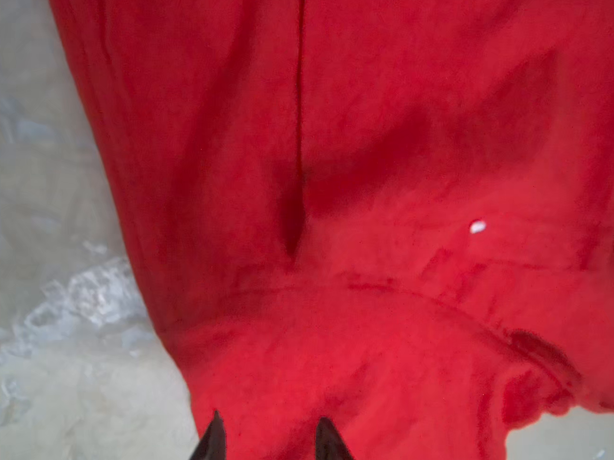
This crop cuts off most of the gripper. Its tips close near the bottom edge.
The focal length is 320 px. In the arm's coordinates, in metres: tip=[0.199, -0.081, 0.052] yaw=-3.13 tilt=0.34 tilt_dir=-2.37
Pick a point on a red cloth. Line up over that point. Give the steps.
Red cloth: pixel (317, 122)
Where the gripper would land: (244, 361)
Error right in the picture ≈ 0.027 m
Error up in the picture ≈ 0.087 m
Picture right, in the arm's axes = (cos(yaw), sin(yaw)) = (cos(-3.13), sin(-3.13)) = (-1.000, -0.012)
Picture up, in the arm's axes = (-sin(yaw), cos(yaw)) = (0.012, -1.000)
Move = error right × picture right + error up × picture up = 0.027 × (-1.000, -0.012) + 0.087 × (0.012, -1.000) = (-0.026, -0.087) m
Target = tip + move = (0.199, -0.081) + (-0.026, -0.087) = (0.173, -0.168) m
Length of the move = √((-0.026)² + (-0.087)²) = 0.091 m
Lined up to begin with (within 0.02 m)? 0.091 ≥ 0.02, so no
